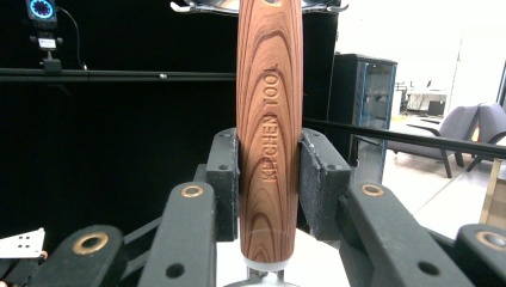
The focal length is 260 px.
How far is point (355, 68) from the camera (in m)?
1.412
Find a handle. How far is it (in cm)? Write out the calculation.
Location: (269, 133)
Edge pixels: (238, 135), (300, 135)
Size in pixels = 300 - 238 = 62 px
Physical size: about 2.3 cm
Distance from the camera = focal length * physical size / size in pixels = 260 * 2.3 / 62 = 9.6 cm
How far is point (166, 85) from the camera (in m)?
1.087
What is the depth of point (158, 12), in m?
1.022
